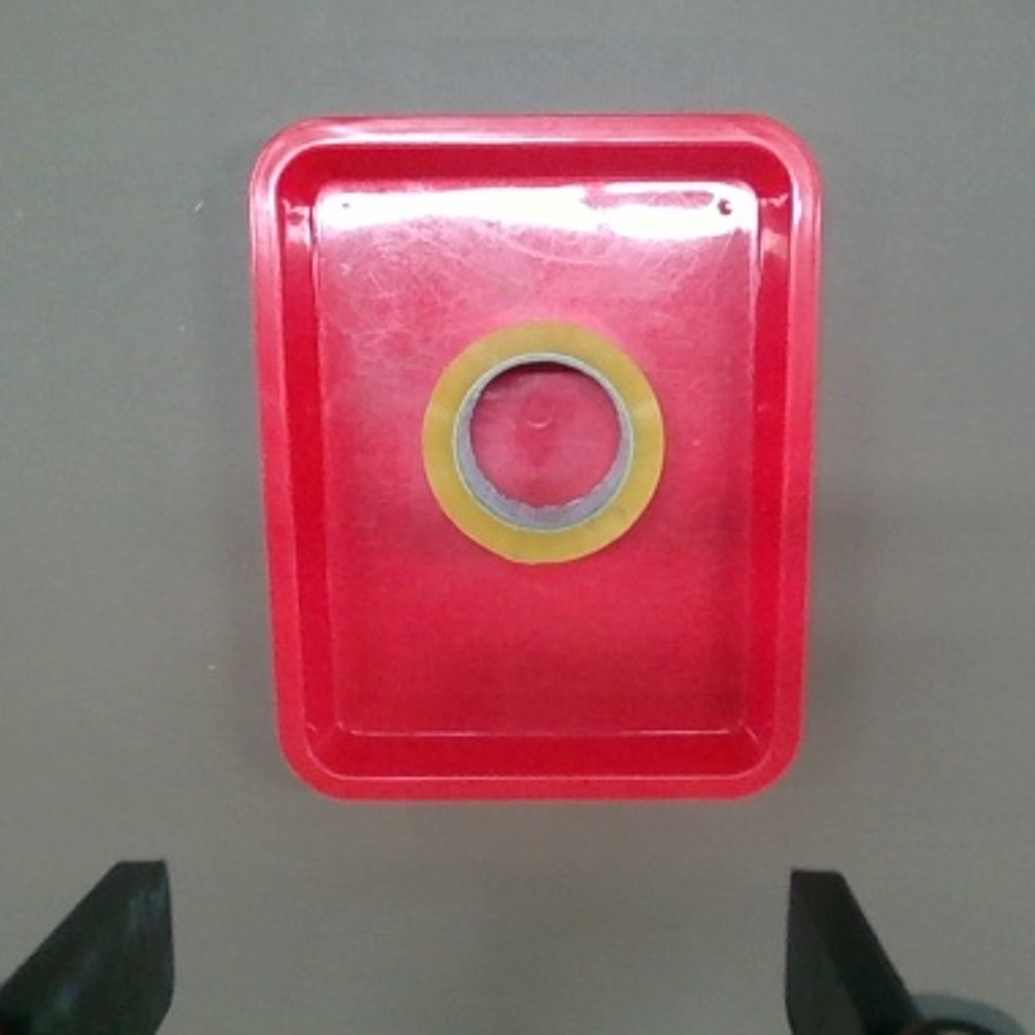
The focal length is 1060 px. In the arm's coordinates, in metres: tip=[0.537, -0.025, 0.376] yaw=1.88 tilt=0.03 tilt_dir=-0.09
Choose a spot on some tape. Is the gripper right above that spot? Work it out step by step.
Tape: at (525, 533)
Going straight down, the gripper lands at: (537, 536)
Error right in the picture ≈ -0.006 m
Error up in the picture ≈ 0.001 m
Picture right, in the arm's axes = (cos(yaw), sin(yaw)) = (cos(1.88), sin(1.88)) = (-0.304, 0.953)
Picture up, in the arm's axes = (-sin(yaw), cos(yaw)) = (-0.953, -0.304)
Move = error right · picture right + error up · picture up = -0.006 · (-0.304, 0.953) + 0.001 · (-0.953, -0.304) = (0.001, -0.006) m
Goal = tip + move = (0.537, -0.025) + (0.001, -0.006) = (0.538, -0.031) m
Length of the move = √(0.001² + (-0.006)²) = 0.006 m
Lined up (within 0.02 m)? 0.006 < 0.02, so yes
